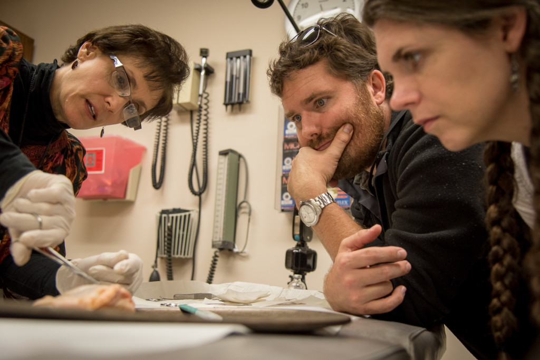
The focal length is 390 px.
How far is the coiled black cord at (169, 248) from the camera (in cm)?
233.2
